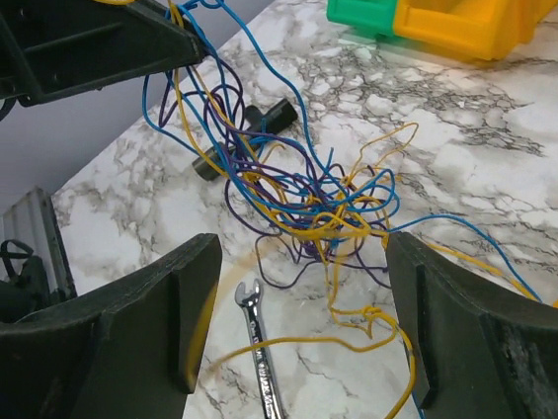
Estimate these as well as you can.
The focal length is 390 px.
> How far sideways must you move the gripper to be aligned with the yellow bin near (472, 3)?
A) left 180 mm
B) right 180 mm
B
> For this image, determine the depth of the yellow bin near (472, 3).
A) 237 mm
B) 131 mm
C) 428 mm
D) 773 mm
C
